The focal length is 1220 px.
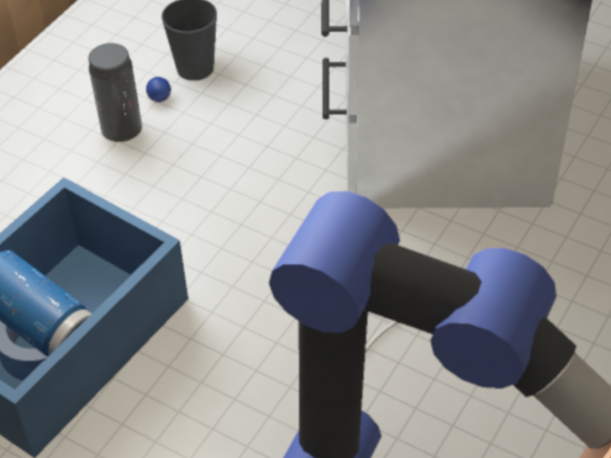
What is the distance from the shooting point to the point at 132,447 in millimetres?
1484

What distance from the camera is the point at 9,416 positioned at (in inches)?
56.29

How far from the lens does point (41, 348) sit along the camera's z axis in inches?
57.74

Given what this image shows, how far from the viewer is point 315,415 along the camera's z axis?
1.240 metres

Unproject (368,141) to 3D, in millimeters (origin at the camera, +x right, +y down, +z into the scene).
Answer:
(84, -117, 1642)

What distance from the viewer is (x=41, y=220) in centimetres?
160.2

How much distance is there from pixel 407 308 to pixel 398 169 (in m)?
0.622

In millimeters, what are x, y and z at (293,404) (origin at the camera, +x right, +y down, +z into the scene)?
(-15, 219, 1522)

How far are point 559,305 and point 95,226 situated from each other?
0.625 m

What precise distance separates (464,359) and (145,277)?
0.540 m

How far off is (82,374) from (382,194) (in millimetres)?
500

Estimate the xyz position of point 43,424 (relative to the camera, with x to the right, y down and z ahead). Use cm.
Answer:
(-31.4, 23.4, 145.9)

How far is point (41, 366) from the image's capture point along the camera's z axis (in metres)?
1.421

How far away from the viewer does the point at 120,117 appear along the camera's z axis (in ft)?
5.895

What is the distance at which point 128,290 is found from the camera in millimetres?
1494

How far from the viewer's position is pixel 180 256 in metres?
1.567
